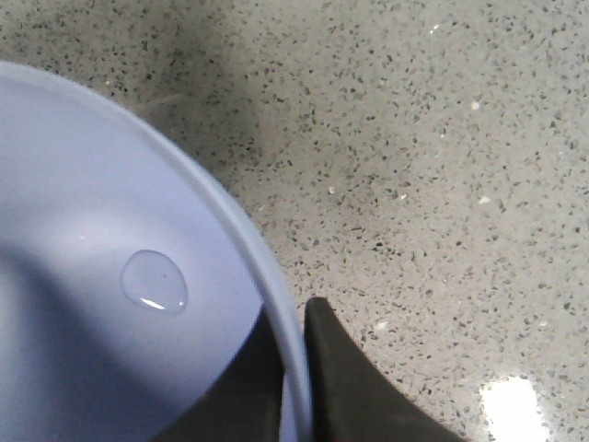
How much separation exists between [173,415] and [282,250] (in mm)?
84

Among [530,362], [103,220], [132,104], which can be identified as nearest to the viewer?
[103,220]

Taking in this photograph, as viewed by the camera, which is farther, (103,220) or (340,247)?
(340,247)

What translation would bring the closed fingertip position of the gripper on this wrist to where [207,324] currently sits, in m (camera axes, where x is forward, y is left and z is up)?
(0.032, 0.031, -0.006)

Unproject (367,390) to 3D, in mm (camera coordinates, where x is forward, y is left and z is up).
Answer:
(74, -11, -29)

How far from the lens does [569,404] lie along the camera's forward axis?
0.190 metres

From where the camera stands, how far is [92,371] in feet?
0.489

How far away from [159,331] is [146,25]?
145mm

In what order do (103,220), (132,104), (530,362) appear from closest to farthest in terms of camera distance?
(103,220) → (530,362) → (132,104)

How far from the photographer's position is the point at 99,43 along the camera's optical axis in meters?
0.217

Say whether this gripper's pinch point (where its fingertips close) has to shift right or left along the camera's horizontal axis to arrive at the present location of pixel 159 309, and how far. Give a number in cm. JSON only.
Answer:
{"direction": "left", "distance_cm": 4.8}

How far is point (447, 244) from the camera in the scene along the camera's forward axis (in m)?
0.197

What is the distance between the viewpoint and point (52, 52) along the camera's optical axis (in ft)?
0.722

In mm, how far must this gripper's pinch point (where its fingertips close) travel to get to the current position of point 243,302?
30

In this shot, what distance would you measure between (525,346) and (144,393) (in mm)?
153

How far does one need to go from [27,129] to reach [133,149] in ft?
0.105

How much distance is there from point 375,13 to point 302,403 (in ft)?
0.567

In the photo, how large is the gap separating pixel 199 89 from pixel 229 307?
112mm

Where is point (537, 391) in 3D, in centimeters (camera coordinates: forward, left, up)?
(19.2, -10.1, -7.6)

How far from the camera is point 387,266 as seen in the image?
0.655ft

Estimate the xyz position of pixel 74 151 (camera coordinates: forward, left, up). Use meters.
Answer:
(0.138, 0.068, 0.018)

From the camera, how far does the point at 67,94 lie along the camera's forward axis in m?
0.126

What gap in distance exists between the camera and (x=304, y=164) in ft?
0.671

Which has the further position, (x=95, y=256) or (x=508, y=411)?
(x=508, y=411)

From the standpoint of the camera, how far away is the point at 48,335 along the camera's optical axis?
5.92 inches

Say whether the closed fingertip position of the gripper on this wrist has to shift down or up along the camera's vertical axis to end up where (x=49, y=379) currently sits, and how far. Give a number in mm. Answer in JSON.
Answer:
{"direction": "down", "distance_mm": 23}

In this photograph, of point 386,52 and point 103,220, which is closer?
point 103,220
